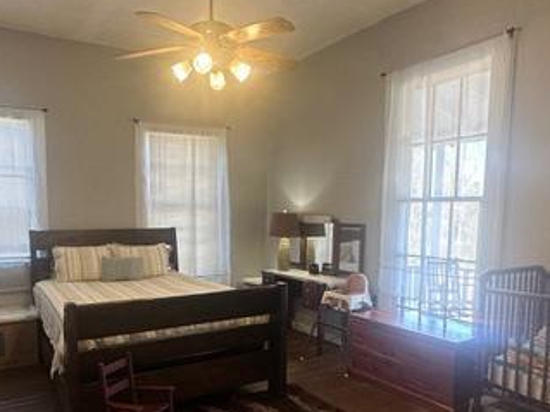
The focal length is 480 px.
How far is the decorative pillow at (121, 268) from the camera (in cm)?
436.3
